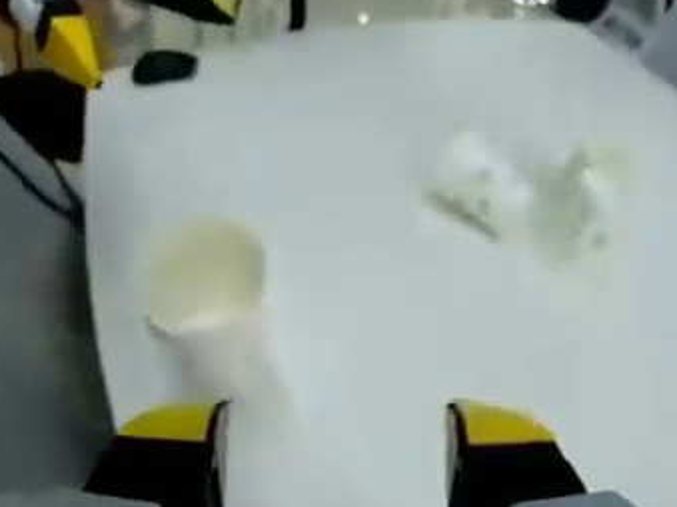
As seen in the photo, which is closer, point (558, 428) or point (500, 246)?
point (558, 428)

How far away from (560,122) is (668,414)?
428 millimetres

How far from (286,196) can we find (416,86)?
0.286 meters

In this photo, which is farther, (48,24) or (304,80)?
(304,80)

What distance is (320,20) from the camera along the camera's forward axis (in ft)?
8.683

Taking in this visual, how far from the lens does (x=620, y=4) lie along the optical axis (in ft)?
5.284

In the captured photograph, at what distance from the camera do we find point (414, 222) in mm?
378

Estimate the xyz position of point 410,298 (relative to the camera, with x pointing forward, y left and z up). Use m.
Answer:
(0.325, -0.056, -0.035)

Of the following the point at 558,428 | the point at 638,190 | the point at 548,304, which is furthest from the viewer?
the point at 638,190

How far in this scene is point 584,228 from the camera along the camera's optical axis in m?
0.317

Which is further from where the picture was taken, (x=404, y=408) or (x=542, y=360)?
(x=542, y=360)

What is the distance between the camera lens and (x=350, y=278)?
333 mm

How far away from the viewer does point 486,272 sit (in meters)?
0.347

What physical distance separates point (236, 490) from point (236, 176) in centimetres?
28.3

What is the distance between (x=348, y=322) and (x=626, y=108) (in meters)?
0.669

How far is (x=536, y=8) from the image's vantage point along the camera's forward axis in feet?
11.849

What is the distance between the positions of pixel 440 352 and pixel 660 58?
106.7cm

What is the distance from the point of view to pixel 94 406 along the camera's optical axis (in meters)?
0.267

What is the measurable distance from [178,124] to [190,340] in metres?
0.342

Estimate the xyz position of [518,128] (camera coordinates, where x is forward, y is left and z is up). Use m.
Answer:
(0.505, -0.237, 0.160)

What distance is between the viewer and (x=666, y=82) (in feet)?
2.532

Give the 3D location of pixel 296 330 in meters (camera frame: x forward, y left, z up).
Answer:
(0.300, 0.030, -0.055)

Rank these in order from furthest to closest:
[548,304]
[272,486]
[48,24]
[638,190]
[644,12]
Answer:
[644,12], [638,190], [548,304], [272,486], [48,24]
